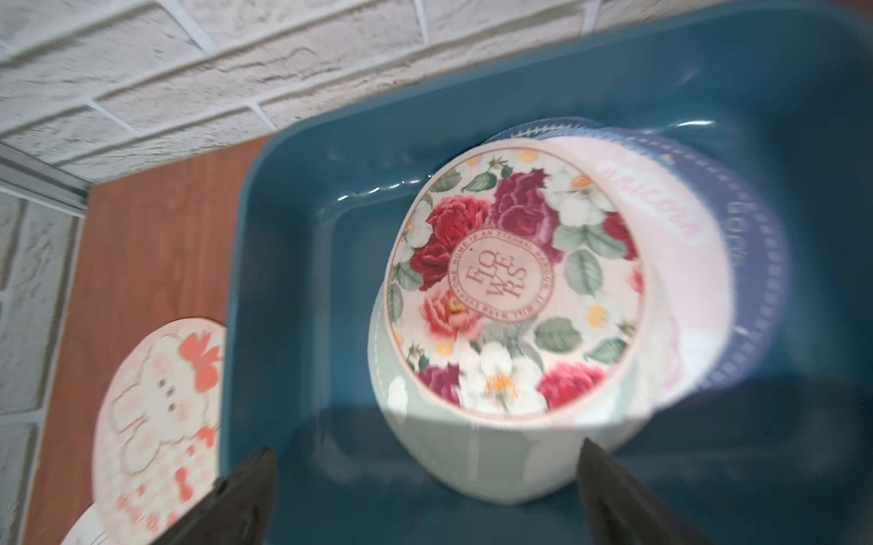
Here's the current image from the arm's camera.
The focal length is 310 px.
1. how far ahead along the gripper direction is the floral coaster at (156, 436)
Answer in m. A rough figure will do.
roughly 0.12 meters
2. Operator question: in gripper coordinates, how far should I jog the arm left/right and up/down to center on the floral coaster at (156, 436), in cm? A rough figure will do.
left by 24 centimeters; down by 15 centimeters
